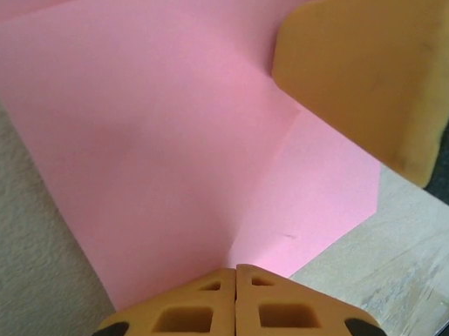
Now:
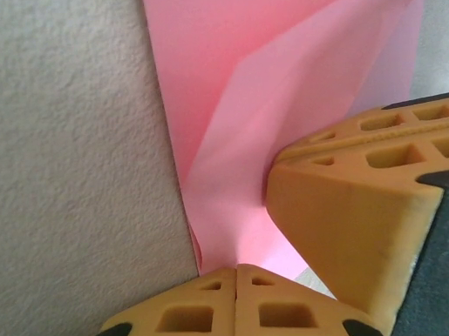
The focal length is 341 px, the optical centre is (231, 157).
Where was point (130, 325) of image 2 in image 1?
on the gripper
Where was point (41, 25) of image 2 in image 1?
out of view
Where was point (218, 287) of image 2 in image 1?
on the gripper
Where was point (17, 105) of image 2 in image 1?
out of view
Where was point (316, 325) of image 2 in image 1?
on the gripper
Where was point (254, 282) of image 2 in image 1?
on the gripper
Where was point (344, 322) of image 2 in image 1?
on the gripper
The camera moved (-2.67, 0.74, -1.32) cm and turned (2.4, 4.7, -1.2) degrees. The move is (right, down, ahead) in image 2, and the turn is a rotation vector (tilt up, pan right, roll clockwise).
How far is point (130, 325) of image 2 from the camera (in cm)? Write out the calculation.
In image 1: it moves with the camera, so can't triangulate
Depth ≈ 6.3 cm
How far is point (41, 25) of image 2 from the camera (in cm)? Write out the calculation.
In image 1: out of view, so can't triangulate
Depth ≈ 4.5 cm
